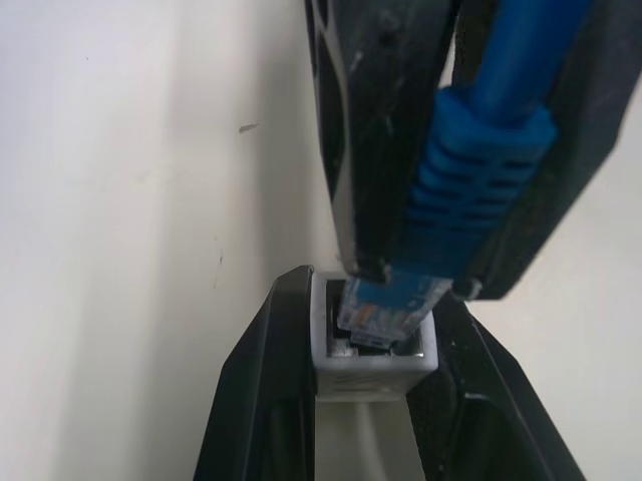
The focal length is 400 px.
Less than 40 millimetres between the lens and the spot at pixel <501, 391>? (yes/no) Answer: No.
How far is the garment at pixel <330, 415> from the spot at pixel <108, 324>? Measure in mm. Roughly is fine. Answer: Not in the image.
Which one is closer to the lens, the spot at pixel <158, 156> or the spot at pixel <405, 382>, in this image? Answer: The spot at pixel <405, 382>.
How far away does the white coupler sit from the point where this was shot? Measure in mm. Roughly is fine. Answer: ~65 millimetres.
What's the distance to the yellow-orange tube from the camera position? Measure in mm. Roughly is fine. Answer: No yellow-orange tube visible.
